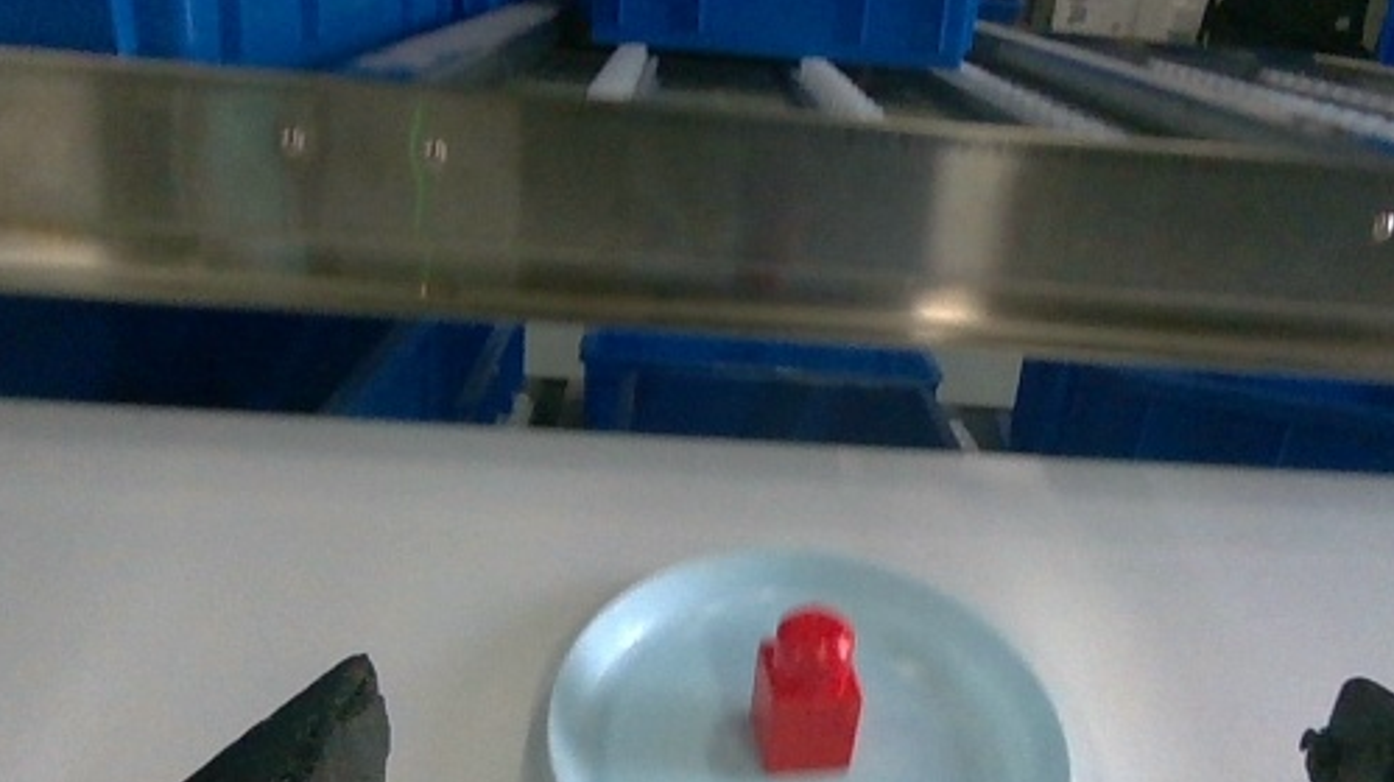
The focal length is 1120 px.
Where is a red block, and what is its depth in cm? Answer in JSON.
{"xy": [808, 696], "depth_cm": 37.8}
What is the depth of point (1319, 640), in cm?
48.3
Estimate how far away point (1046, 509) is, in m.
0.550
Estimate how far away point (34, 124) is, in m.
0.442
